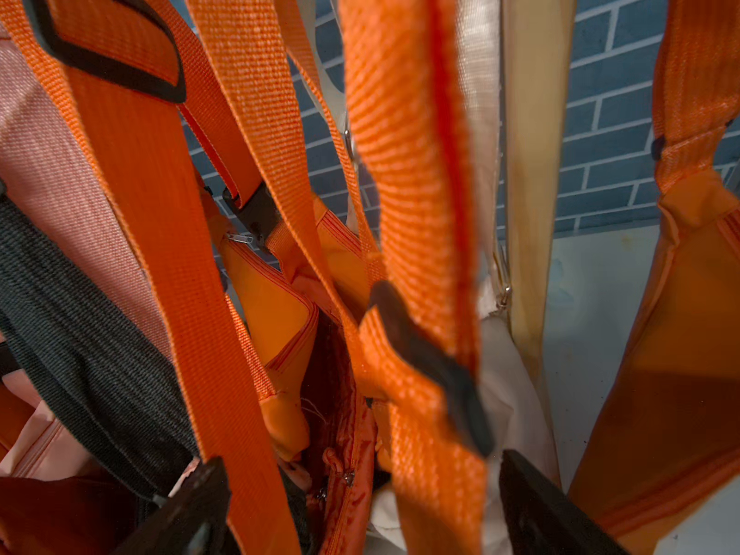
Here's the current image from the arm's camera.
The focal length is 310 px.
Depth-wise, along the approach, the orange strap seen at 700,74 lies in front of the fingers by 9.4 centimetres.
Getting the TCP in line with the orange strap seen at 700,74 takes 14.5 centimetres right and 10.4 centimetres up.
